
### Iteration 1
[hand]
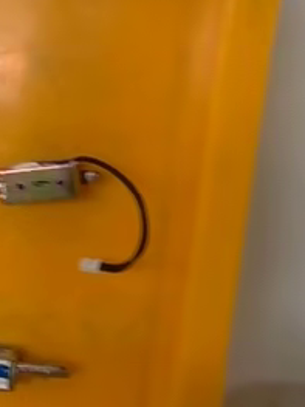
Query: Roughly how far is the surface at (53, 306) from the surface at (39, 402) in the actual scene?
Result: 4.5 cm
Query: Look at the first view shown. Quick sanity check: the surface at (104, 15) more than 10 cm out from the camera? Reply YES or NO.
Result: YES

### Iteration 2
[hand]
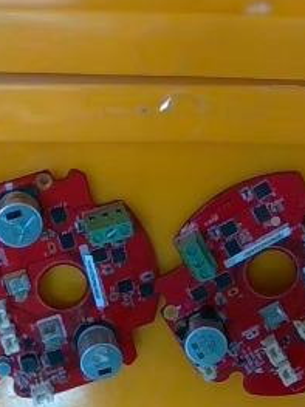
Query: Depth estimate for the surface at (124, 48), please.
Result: 14.8 cm
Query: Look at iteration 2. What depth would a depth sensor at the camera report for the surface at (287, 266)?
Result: 24.0 cm
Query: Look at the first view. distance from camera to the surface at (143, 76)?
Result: 24.5 cm
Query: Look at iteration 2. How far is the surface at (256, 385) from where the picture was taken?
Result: 24.7 cm
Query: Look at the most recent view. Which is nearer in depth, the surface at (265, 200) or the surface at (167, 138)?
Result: the surface at (167, 138)
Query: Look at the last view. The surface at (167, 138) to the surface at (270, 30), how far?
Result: 3.6 cm
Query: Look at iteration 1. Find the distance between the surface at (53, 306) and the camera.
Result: 25.7 cm
